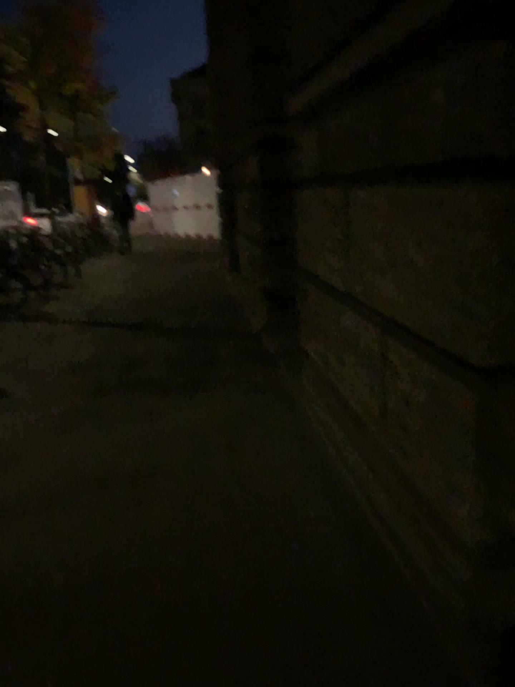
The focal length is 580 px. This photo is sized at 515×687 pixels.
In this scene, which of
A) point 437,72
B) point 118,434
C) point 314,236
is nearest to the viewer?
point 437,72

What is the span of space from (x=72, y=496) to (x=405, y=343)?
1.71 metres

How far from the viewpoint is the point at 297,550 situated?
2.15 metres

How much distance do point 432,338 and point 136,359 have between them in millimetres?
3561

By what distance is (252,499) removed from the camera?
252 centimetres

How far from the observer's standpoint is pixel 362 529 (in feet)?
7.39

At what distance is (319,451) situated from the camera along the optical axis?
2.94 meters

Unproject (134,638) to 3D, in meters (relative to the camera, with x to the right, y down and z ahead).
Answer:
(-0.38, 0.93, 1.77)

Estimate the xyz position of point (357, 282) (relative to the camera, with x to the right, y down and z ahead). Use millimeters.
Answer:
(414, -223, 2371)

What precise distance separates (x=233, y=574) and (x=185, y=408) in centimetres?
173

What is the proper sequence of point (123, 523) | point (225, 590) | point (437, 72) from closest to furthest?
1. point (437, 72)
2. point (225, 590)
3. point (123, 523)

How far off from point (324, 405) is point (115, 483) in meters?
1.17

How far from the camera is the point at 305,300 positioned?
3.40 m

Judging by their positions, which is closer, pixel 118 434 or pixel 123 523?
pixel 123 523

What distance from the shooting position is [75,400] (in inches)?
157

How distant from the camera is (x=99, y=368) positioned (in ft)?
15.5

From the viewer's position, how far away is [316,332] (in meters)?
3.18

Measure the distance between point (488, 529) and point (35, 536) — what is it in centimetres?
176

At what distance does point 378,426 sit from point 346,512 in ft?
1.31

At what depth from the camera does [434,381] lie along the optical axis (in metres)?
1.69

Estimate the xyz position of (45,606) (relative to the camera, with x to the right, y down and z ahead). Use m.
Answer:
(-0.71, 0.92, 1.95)

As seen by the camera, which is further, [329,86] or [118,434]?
[118,434]

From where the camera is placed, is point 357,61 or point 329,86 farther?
point 329,86
